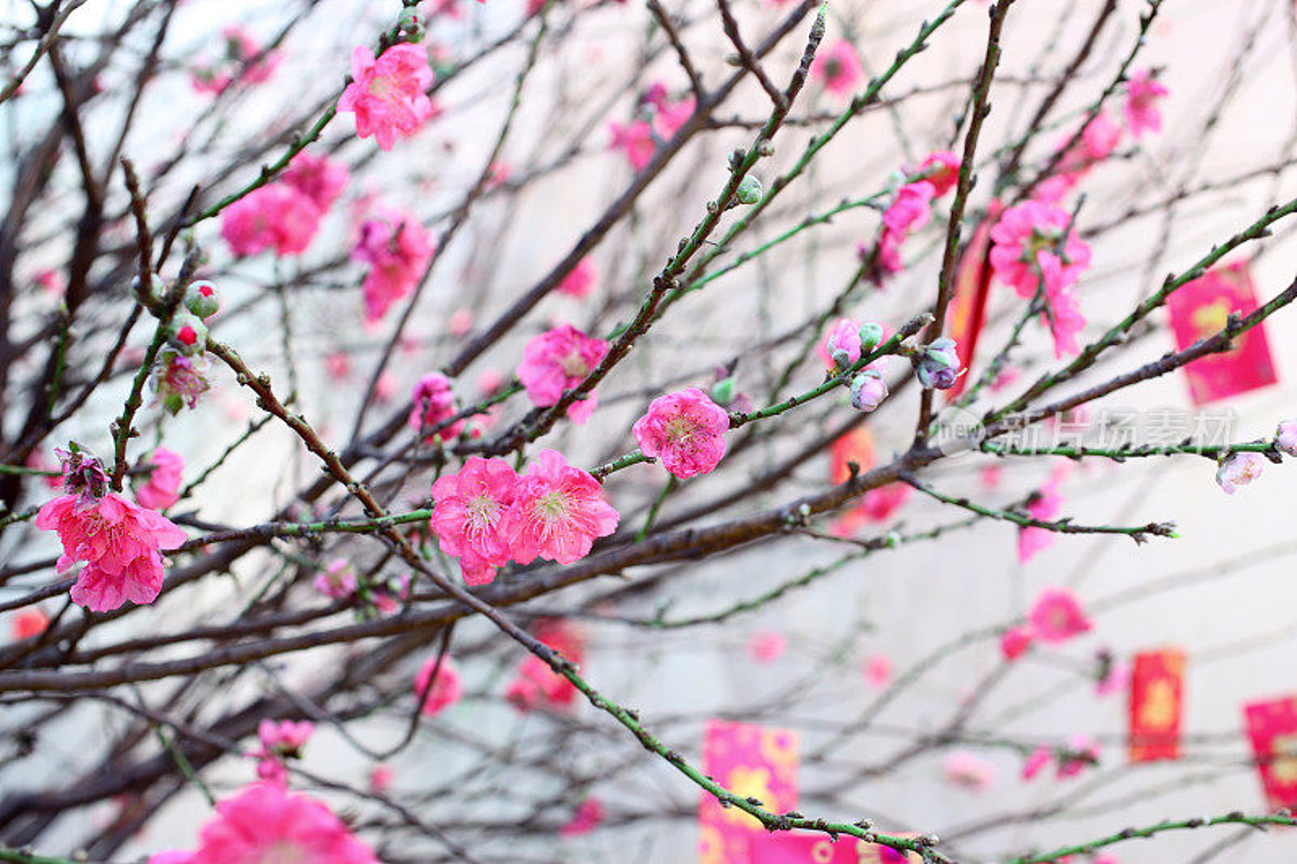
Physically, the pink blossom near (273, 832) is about 5.2 cm in length.
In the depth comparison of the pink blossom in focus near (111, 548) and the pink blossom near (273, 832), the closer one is the pink blossom.
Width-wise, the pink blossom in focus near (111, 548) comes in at 4.1 cm.
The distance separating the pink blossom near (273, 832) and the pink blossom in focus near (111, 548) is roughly 12.3 cm.
